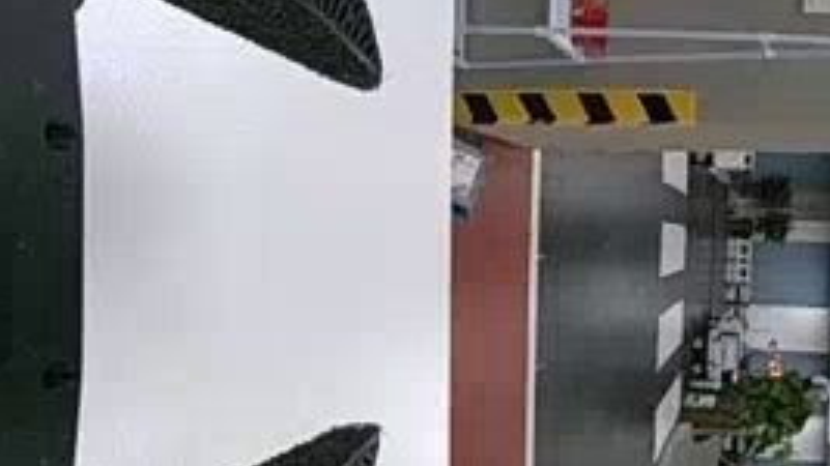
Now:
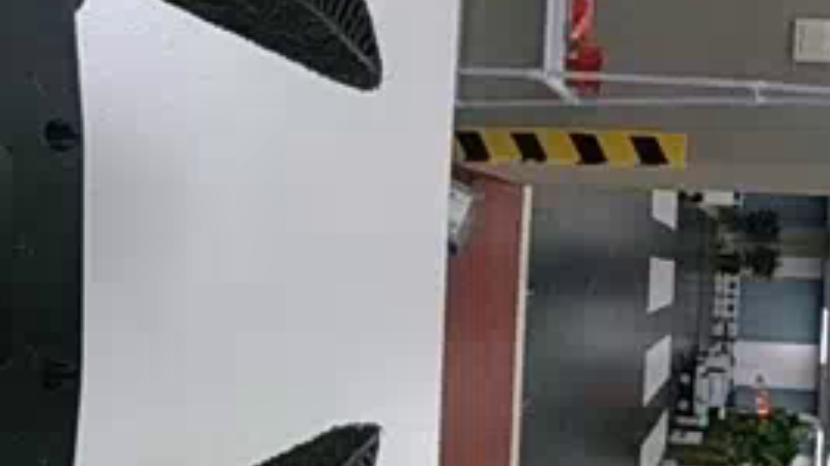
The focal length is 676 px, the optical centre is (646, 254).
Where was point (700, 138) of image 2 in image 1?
[710, 95]
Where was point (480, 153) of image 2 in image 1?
[487, 115]
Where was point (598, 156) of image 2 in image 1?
[606, 116]
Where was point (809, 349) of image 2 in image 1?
[822, 313]
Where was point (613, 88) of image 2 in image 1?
[620, 45]
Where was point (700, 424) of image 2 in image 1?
[714, 387]
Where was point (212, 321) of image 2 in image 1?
[210, 240]
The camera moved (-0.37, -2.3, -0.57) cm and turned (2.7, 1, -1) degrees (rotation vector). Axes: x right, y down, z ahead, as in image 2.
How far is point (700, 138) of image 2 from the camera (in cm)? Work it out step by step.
In image 1: (710, 95)
Lens distortion: small
With the camera's turn undone = (710, 95) rotated by (-2.7, -1, 1) degrees = (700, 130)
Parallax in y = 130 - 138 = -8 px, too small to triangulate
Estimated depth: about 199.3 cm
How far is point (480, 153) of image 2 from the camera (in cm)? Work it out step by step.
In image 1: (487, 115)
Lens distortion: small
With the camera's turn undone = (487, 115) rotated by (-2.7, -1, 1) degrees = (478, 145)
Parallax in y = 145 - 153 = -8 px, too small to triangulate
Estimated depth: about 213.2 cm
